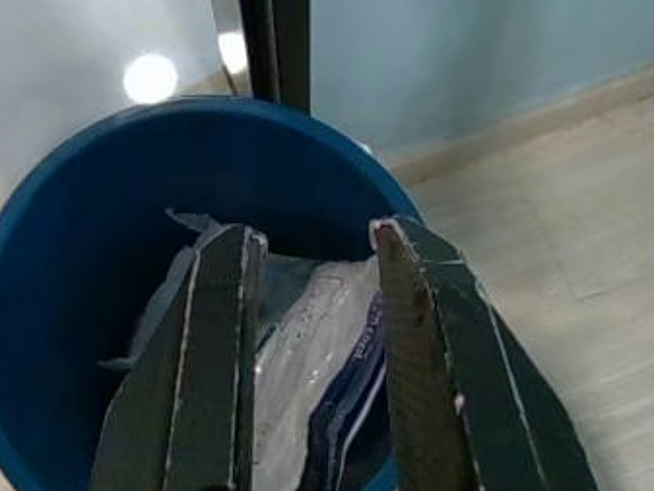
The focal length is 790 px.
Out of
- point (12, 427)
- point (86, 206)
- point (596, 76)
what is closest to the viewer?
point (12, 427)

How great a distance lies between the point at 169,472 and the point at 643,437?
784 mm

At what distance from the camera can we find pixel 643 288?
2.660 ft

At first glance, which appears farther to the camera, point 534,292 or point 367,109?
point 534,292

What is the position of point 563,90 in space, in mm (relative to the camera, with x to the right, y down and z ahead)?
(230, -152, 780)

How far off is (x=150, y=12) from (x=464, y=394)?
880 mm

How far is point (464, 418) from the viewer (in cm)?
7.3

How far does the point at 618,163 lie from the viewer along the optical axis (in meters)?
0.843

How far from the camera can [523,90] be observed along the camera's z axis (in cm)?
73.9

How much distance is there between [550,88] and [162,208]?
15.19 inches

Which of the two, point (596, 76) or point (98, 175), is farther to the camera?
point (596, 76)

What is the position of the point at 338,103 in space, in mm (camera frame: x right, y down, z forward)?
(9, -110, 612)

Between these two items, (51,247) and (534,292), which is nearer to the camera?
(51,247)

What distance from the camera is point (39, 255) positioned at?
1.749ft

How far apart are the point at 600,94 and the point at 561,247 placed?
0.159 metres

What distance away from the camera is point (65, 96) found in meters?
0.856

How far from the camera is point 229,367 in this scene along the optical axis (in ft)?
0.254

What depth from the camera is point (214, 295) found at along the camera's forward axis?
0.086 metres

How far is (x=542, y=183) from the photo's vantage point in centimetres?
83.4

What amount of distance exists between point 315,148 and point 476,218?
1.078 ft

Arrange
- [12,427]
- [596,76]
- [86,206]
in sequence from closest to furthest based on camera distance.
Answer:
[12,427]
[86,206]
[596,76]

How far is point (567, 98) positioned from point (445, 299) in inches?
29.87

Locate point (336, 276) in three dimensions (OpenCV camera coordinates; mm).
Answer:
(7, 22, 594)
